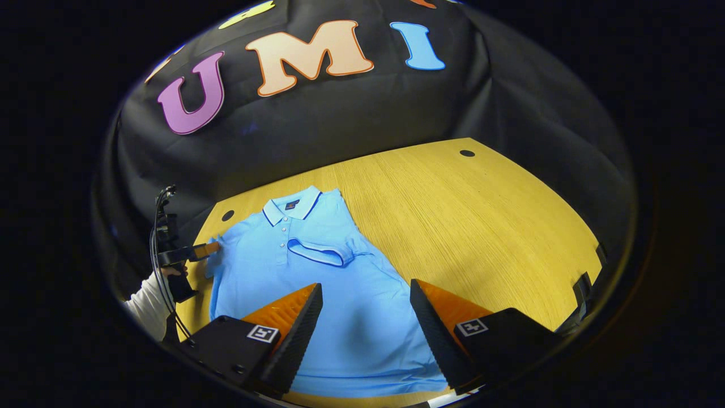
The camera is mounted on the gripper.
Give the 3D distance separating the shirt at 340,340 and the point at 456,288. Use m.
about 0.194 m
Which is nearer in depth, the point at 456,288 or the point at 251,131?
the point at 456,288
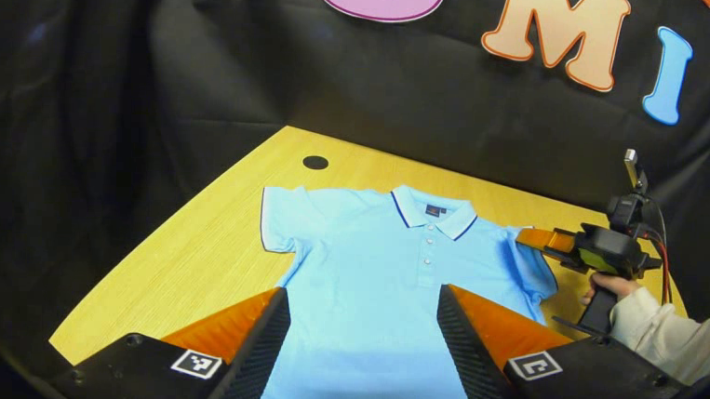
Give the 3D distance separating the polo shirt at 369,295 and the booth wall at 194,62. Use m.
about 0.683 m
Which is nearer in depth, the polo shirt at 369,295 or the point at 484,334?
the point at 484,334
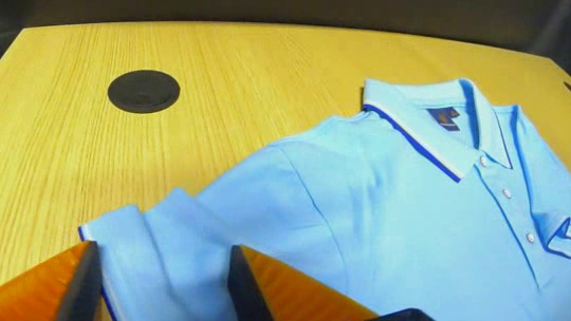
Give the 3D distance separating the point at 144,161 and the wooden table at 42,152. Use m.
about 0.065 m
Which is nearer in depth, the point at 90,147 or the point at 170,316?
the point at 170,316
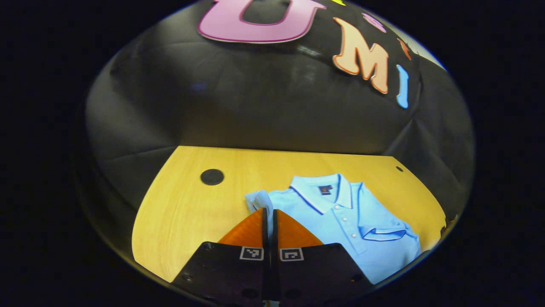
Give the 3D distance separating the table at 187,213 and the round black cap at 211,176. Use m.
about 0.104 m
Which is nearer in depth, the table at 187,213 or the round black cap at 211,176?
the table
